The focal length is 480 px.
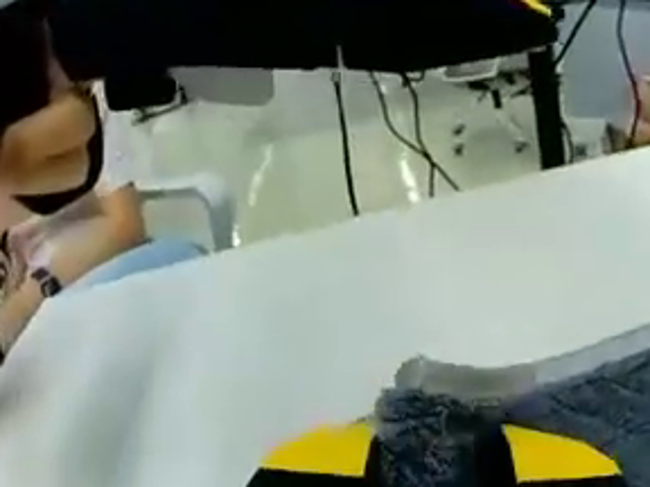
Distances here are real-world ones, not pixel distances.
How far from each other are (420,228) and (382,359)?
11.3cm

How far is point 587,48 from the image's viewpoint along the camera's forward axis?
2002mm

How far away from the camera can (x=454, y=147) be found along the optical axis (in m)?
2.504

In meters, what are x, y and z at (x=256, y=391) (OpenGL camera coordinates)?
(-0.032, -0.065, -0.206)

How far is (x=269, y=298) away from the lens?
269mm

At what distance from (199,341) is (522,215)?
0.200 meters

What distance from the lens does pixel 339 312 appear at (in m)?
0.239

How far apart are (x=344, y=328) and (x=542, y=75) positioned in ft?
1.505

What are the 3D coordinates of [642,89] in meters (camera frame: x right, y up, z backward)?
(1.271, 0.633, -1.562)

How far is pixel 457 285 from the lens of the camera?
230 millimetres

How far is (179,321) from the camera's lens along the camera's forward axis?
0.898 feet

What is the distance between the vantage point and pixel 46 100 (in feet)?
0.441

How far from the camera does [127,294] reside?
1.062 feet

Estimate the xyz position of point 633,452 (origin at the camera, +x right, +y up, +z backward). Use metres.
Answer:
(0.076, -0.057, -0.096)

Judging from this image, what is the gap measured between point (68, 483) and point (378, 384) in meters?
0.153

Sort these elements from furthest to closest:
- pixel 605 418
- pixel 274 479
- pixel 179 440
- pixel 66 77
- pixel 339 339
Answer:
pixel 339 339 → pixel 179 440 → pixel 66 77 → pixel 605 418 → pixel 274 479

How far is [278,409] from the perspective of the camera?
19.2 cm

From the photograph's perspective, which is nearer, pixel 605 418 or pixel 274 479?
pixel 274 479

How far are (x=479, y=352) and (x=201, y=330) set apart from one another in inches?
5.95

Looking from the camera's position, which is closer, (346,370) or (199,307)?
(346,370)

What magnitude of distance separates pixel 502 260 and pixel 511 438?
156 millimetres

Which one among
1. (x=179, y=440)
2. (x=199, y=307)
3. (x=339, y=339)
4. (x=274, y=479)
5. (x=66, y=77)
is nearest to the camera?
(x=274, y=479)

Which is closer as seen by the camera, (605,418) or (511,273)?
(605,418)
